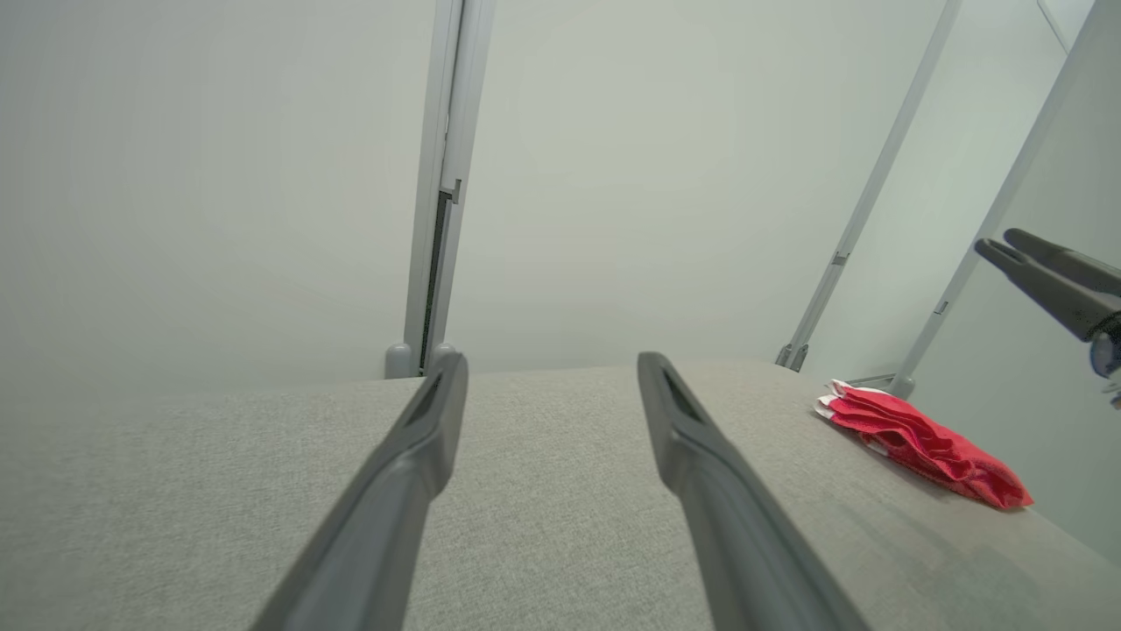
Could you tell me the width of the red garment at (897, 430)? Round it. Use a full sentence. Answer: The real-world width of the red garment at (897, 430) is close to 2 inches.
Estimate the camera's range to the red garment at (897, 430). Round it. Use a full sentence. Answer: The distance from the camera to the red garment at (897, 430) is 16 inches.
